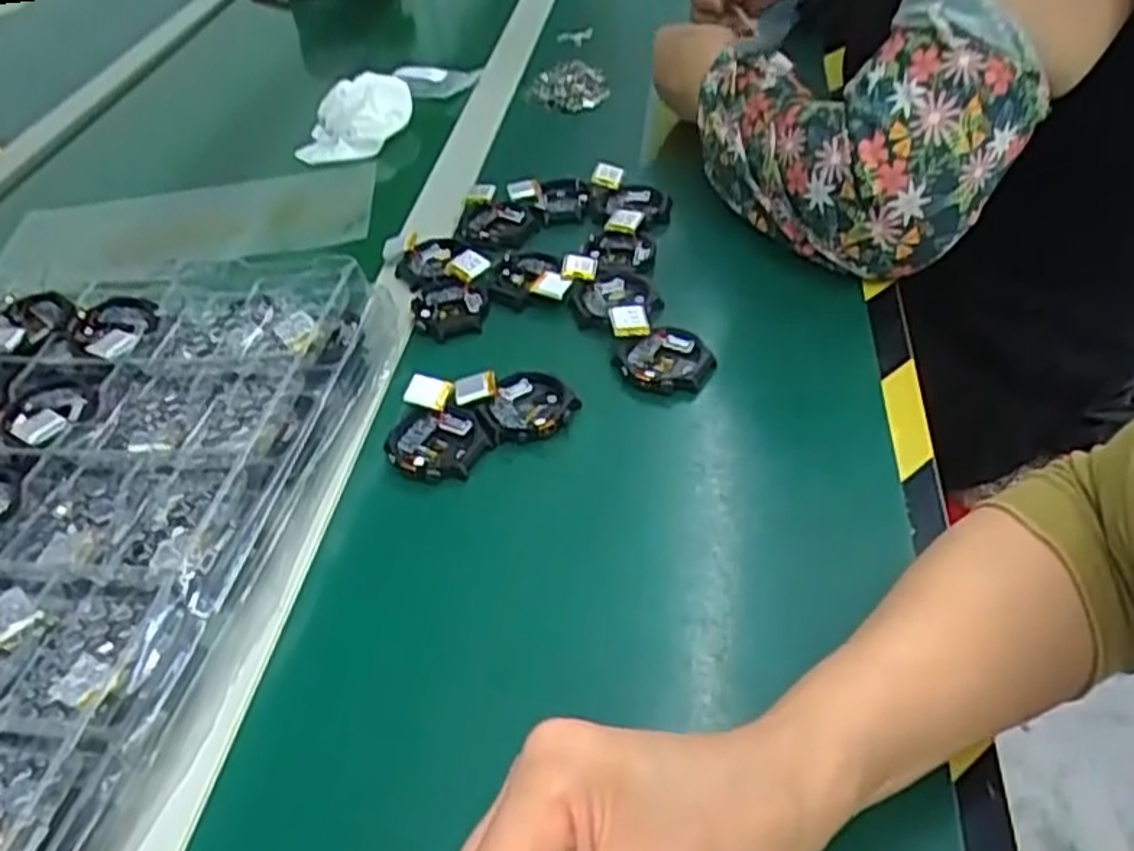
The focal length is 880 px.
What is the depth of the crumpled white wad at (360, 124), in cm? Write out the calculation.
Opposite edges: (309, 164), (399, 78)
Actual size ≈ 10.6 cm
Apparent size = √((399 - 309)² + (164 - 78)²) = 124 px
Depth = focal length × actual size / apparent size = 880 × 10.6 / 124 = 75.2 cm
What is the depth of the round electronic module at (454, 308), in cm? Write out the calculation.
Opposite edges: (410, 308), (489, 308)
Actual size ≈ 5.0 cm
Apparent size = 489 - 410 = 79 px
Depth = focal length × actual size / apparent size = 880 × 5.0 / 79 = 55.7 cm
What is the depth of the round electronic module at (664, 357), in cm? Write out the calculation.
Opposite edges: (612, 361), (716, 361)
Actual size ≈ 5.9 cm
Apparent size = 716 - 612 = 104 px
Depth = focal length × actual size / apparent size = 880 × 5.9 / 104 = 49.9 cm
